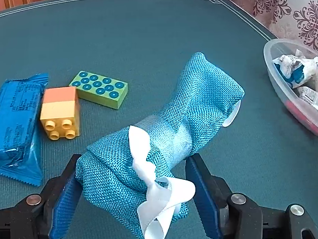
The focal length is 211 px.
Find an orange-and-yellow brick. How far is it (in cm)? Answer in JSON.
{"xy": [61, 114], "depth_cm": 17.6}
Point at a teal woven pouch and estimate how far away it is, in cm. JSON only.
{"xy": [164, 132], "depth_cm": 10.1}
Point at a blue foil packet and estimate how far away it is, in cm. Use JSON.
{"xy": [13, 129], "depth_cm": 14.5}
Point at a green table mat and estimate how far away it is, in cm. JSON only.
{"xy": [102, 40], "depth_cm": 31.3}
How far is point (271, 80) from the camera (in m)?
0.255
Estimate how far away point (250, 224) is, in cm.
5.7
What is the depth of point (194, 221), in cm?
14.7
